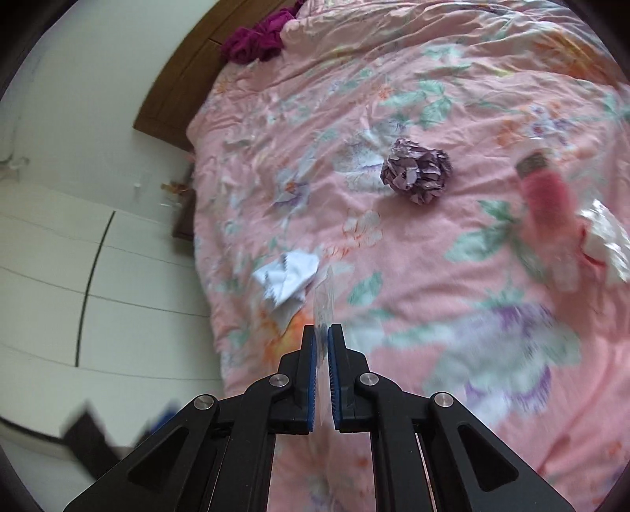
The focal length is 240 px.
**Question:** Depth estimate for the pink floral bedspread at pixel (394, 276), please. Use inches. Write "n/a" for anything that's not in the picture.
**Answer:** About 8 in.

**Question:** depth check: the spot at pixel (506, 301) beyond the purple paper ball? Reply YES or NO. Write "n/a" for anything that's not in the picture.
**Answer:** NO.

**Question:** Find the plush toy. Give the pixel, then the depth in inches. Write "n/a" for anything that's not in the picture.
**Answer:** n/a

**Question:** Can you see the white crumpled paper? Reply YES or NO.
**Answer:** YES.

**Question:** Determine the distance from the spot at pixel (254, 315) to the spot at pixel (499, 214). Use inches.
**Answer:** About 13 in.

